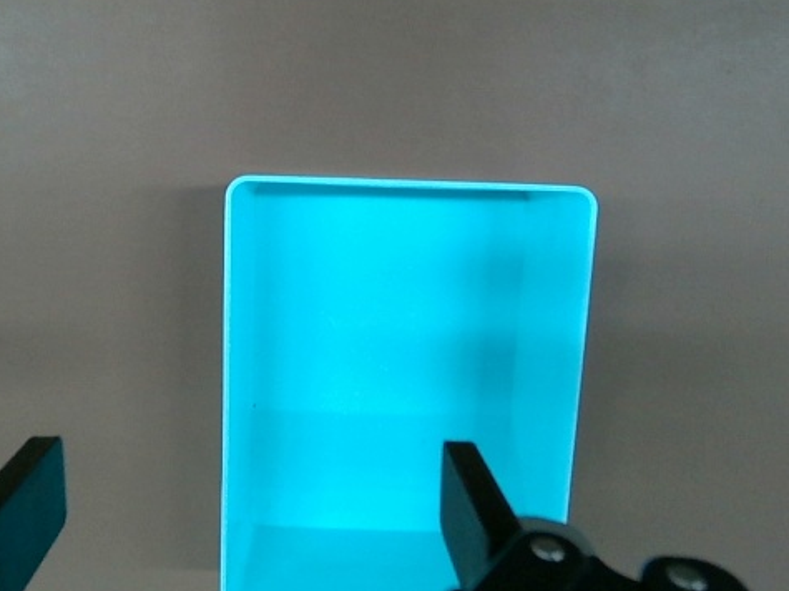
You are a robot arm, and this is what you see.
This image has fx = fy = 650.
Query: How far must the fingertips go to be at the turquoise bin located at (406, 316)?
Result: 375 mm
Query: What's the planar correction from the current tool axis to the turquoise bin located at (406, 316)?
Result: right 100 mm, then down 60 mm
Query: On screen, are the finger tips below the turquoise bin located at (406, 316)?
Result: yes
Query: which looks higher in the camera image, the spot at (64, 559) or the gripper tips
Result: the gripper tips
